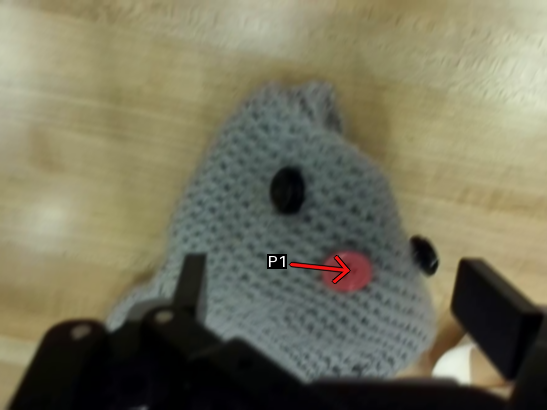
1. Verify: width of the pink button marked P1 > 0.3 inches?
Yep.
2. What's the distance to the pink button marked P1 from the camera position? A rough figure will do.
Around 7 inches.
